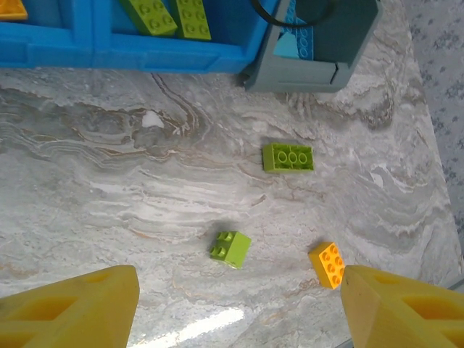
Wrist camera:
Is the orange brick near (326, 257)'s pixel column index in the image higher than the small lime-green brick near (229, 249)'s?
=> yes
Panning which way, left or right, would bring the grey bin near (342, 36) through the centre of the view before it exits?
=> right
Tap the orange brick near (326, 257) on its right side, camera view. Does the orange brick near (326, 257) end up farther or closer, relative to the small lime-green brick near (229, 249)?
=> closer
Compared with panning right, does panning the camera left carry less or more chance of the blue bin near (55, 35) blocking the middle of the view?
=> more
